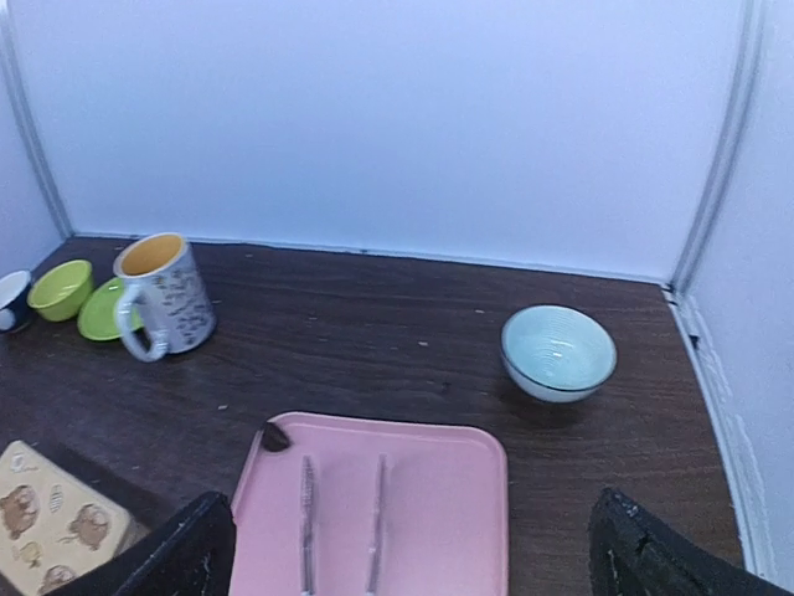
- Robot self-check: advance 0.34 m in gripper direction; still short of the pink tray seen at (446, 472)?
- No.
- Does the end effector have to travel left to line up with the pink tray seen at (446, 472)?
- No.
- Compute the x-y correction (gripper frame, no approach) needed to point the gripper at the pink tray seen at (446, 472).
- Right by 0.034 m, then down by 0.186 m.
